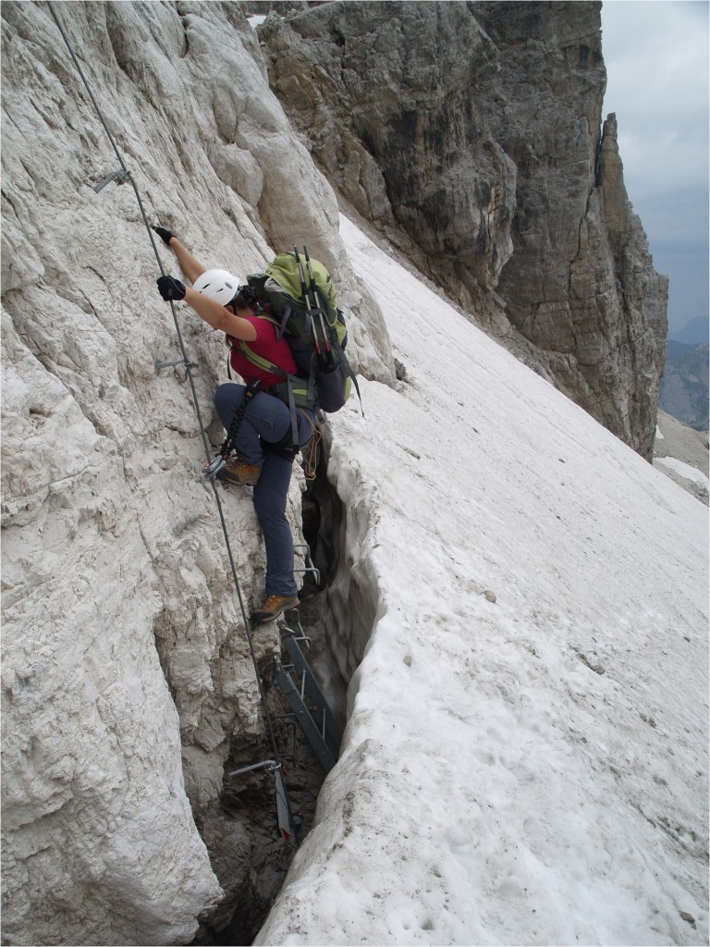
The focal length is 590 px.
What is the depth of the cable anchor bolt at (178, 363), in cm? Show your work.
Opposite edges: (154, 367), (198, 364)
True span ≈ 30.0 cm
Span in pixels = √((198 − 154)² + (367 − 364)²) = 44 px
Distance = focal length × true span / span in pixels = 590 × 30.0 / 44 = 402.3 cm
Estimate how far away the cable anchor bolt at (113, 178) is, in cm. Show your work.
Opposite edges: (92, 186), (129, 173)
True span ≈ 25.8 cm
Span in pixels = √((129 − 92)² + (186 − 173)²) = 39 px
Distance = focal length × true span / span in pixels = 590 × 25.8 / 39 = 390.3 cm
